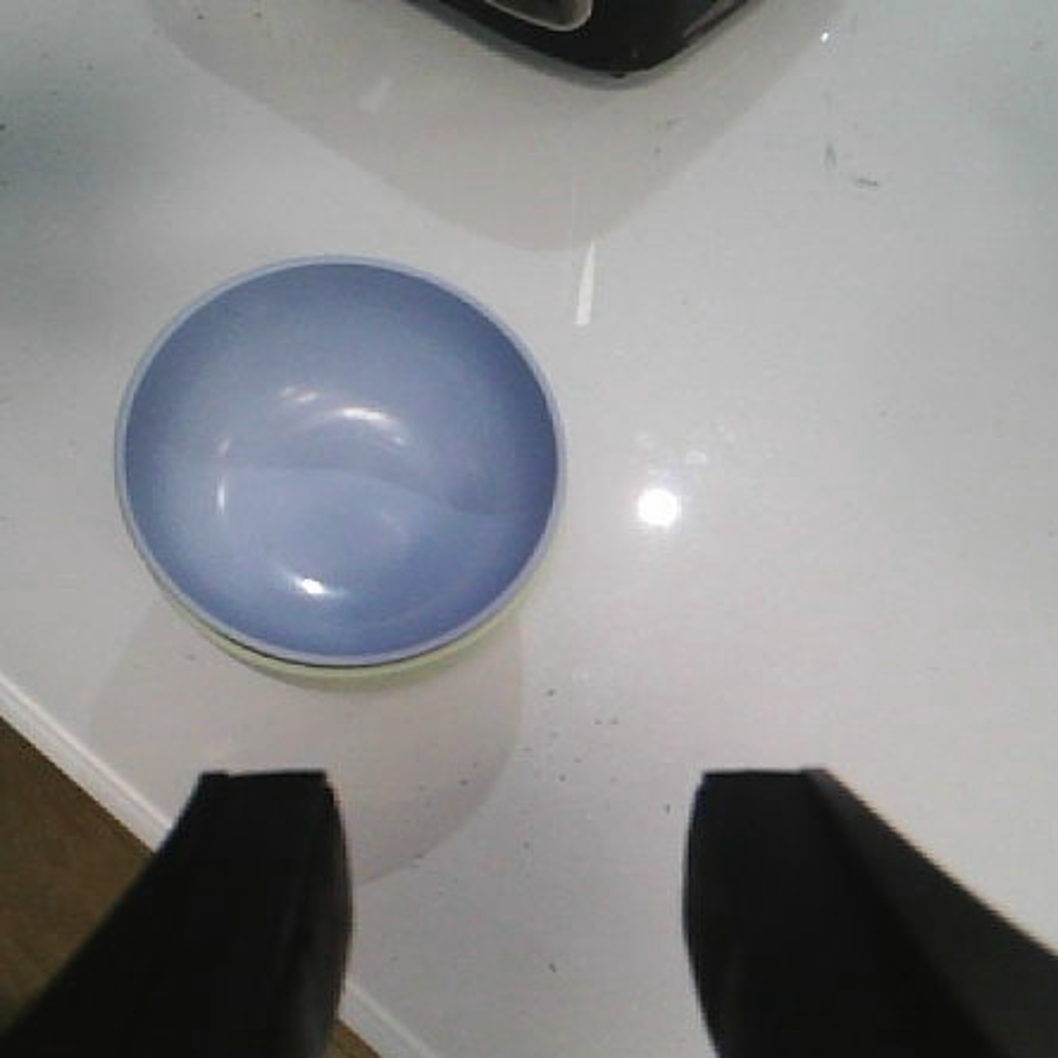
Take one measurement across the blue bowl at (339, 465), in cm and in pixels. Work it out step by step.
True span: about 13.3 cm
Edges: (117, 464), (561, 464)
Span in pixels = 561 - 117 = 444 px
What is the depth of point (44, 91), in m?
0.536
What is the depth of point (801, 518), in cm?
43.2
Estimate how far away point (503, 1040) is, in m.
0.343
